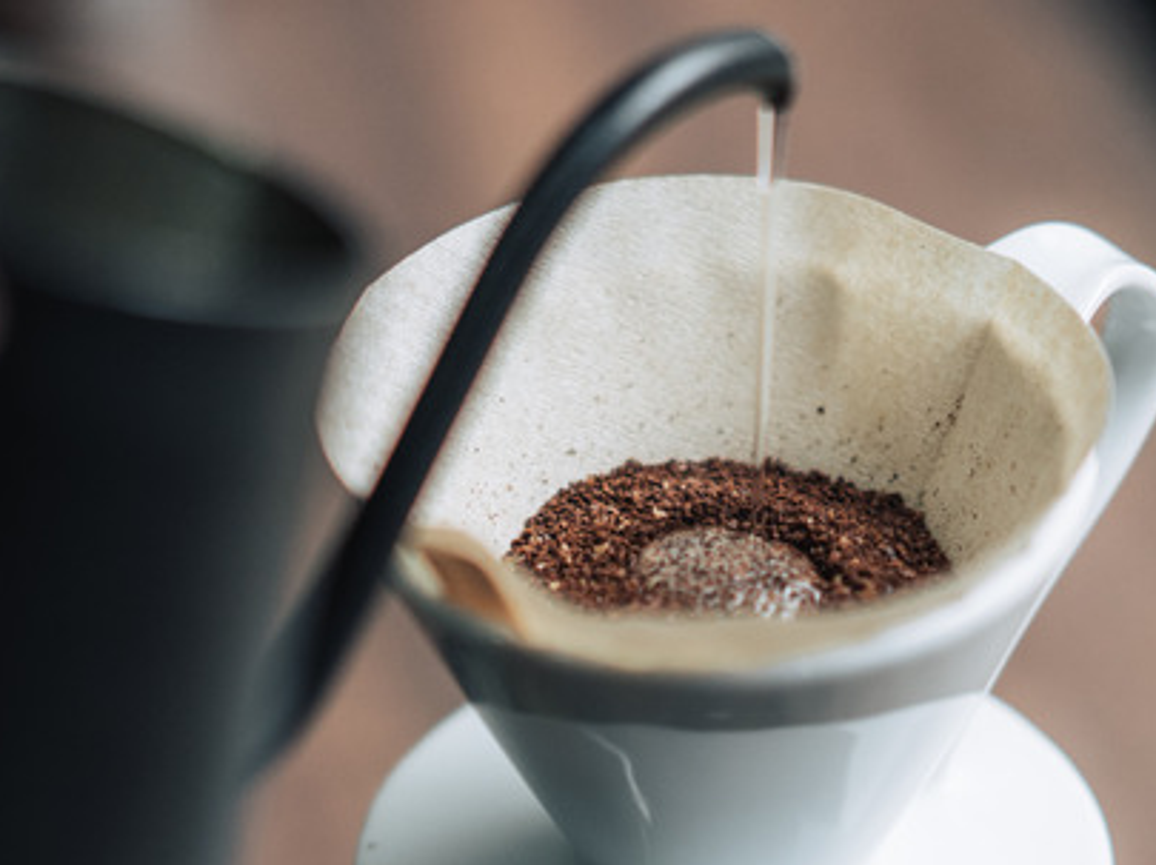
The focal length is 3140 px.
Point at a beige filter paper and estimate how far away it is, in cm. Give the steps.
Location: (695, 381)
Edge pixels: (323, 403), (1106, 375)
Apparent span = √((1106 - 323)² + (403 - 375)²) = 784 px
Real span ≈ 11.8 cm
Depth = focal length · real span / apparent span = 3140 · 11.8 / 784 = 47.3 cm
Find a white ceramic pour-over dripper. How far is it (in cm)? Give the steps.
Location: (852, 401)
Edge pixels: (518, 769), (1040, 229)
Apparent span = √((1040 - 518)² + (769 - 229)²) = 751 px
Real span ≈ 10.9 cm
Depth = focal length · real span / apparent span = 3140 · 10.9 / 751 = 45.6 cm
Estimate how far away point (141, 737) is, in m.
0.370
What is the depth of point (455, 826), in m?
0.504
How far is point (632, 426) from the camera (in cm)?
48.7
